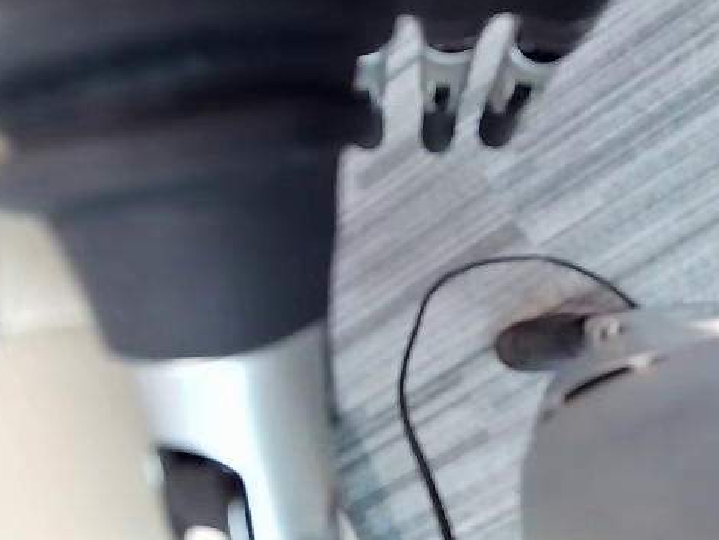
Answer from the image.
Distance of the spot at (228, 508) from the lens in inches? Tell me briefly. Around 3.6 inches.
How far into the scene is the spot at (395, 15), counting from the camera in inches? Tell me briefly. 2.5 inches, roughly.
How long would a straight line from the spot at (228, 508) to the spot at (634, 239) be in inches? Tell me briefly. Just about 23.7 inches.
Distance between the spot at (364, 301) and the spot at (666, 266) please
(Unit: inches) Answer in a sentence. They're about 15.7 inches apart.
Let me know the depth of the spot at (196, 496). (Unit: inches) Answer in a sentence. It's roughly 3.6 inches from the lens.
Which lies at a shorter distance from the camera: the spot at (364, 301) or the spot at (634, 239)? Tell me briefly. The spot at (634, 239), I think.
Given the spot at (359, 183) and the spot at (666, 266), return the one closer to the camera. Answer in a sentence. The spot at (666, 266) sits closer.
